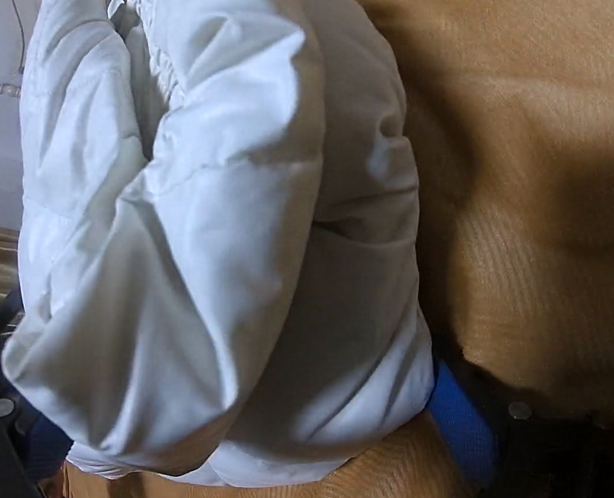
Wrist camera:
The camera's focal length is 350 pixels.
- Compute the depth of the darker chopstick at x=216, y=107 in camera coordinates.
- I don't see a darker chopstick.
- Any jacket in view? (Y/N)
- Y.
